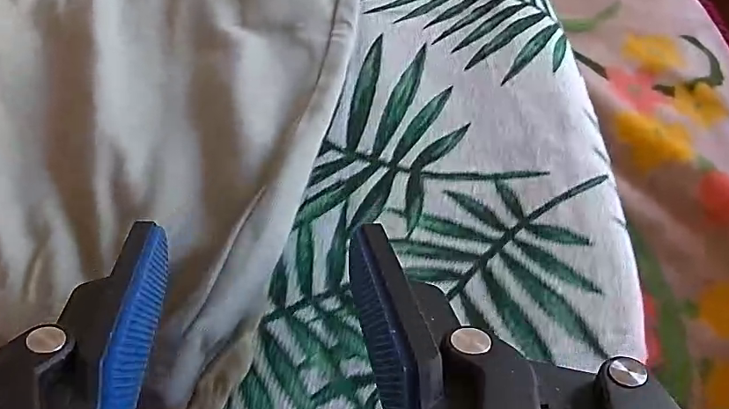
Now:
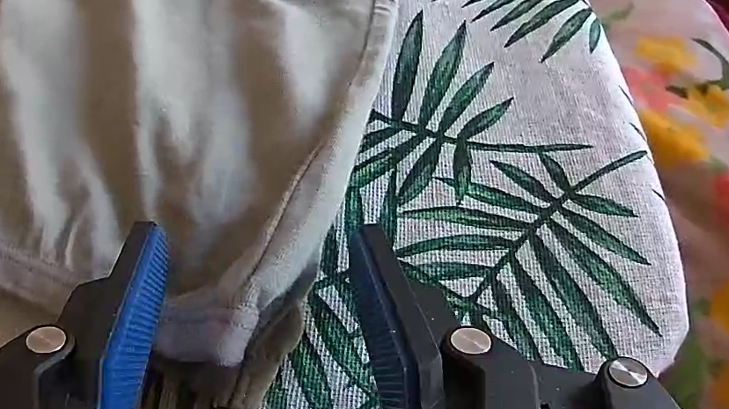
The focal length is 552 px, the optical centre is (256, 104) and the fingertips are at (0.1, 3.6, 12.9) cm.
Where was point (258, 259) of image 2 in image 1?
[202, 303]
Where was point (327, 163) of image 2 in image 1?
[272, 204]
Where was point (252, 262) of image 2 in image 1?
[196, 307]
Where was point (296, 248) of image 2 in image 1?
[238, 291]
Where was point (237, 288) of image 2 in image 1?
[181, 332]
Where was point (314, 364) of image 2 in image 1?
[262, 395]
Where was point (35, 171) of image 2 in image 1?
[1, 208]
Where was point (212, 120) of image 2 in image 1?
[167, 158]
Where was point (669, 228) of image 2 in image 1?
[628, 254]
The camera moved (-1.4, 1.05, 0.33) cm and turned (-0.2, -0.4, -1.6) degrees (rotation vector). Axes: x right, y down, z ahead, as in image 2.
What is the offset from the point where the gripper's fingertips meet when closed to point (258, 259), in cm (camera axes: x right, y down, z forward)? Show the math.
In image 1: (202, 303)
Lens distortion: small
With the camera's turn undone = (202, 303) rotated by (0.2, 0.4, 1.6) degrees = (200, 299)
Shift in x = 200 - 258 = -58 px
Pixels from centre = 200 - 256 = -56 px
Depth = (focal length · move right - pixels from centre · move ahead) / shift = (552 · (-1.4) - (-56) · 0.33) / (-58) = (-772.8 - (-18.48)) / (-58) = -754.32 / (-58) = 13.0 cm
Right of the camera ≈ 0.0 cm
Down from the camera ≈ 3.8 cm
From the fingertips = (right, down, depth) - fingertips = (0.0, 3.8, 13.0) - (0.1, 3.6, 12.9) = (-0.1, 0.2, 0.1) cm
Is that point where the fingertips would close? yes
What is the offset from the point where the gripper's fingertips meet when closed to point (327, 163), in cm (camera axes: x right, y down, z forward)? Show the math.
In image 1: (272, 204)
Lens distortion: small
With the camera's turn undone = (272, 204) rotated by (0.2, 0.4, 1.6) degrees = (273, 202)
Shift in x = 273 - 327 = -54 px
Pixels from centre = 273 - 256 = 17 px
Depth = (focal length · move right - pixels from centre · move ahead) / shift = (552 · (-1.4) - 17 · 0.33) / (-54) = (-772.8 - 5.61) / (-54) = -778.41 / (-54) = 14.4 cm
Right of the camera = (x - centre x) · depth / focal length = (327 - 256) · 14.4 / 552 = 1.9 cm
Down from the camera = (y - centre y) · depth / focal length = (163 - 104) · 14.4 / 552 = 1.5 cm
From the fingertips = (right, down, depth) - fingertips = (1.9, 1.5, 14.4) - (0.1, 3.6, 12.9) = (1.8, -2.1, 1.5) cm
Is that point where the fingertips would close? no
